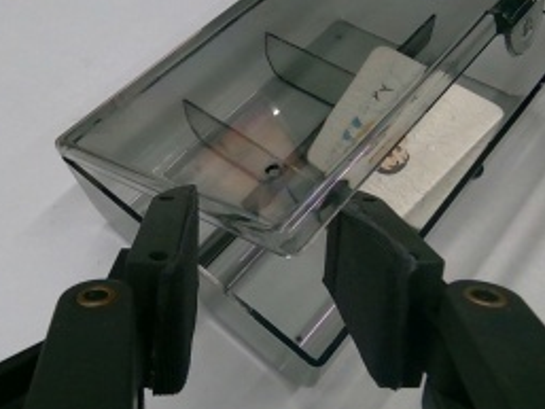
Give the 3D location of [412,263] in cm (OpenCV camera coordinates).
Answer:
(2.3, 1.0, 7.9)

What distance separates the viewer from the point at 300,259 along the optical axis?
0.19m

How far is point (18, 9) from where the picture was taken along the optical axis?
299 mm

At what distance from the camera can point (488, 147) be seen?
16.6 cm

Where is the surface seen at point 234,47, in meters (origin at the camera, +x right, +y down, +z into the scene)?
(-0.019, -0.075, 0.222)

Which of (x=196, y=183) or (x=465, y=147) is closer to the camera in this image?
(x=465, y=147)

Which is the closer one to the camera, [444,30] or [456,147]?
[456,147]

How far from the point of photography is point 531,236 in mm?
199

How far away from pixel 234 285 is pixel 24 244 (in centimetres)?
9.9

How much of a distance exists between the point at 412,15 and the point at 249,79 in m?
0.09

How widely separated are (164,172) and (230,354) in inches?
3.66

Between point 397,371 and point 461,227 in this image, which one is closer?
point 397,371

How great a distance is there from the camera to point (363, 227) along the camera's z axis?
0.09 meters

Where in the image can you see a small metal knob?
[522, 13]

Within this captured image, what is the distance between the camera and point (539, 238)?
198 millimetres

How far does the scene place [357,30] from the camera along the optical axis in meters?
0.27

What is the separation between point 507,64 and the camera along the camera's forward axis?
255mm

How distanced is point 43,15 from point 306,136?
0.20 metres
